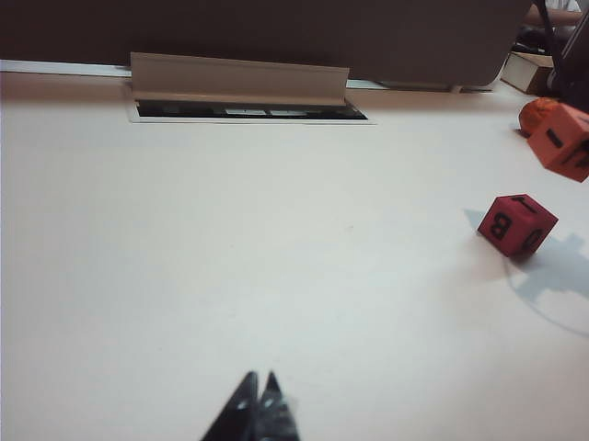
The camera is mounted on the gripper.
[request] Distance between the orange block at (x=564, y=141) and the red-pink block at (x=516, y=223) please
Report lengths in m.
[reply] 0.100
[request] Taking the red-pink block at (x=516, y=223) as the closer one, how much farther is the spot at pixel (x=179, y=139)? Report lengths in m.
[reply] 0.080
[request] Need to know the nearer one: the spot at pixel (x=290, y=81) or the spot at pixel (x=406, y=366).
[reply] spot at pixel (x=406, y=366)
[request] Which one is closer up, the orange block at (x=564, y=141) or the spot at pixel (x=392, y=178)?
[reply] orange block at (x=564, y=141)
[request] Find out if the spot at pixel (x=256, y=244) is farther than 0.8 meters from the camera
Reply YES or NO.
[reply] NO.
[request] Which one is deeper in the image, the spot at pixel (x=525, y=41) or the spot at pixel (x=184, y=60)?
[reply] spot at pixel (x=525, y=41)
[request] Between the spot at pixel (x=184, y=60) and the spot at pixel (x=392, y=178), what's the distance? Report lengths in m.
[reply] 0.360
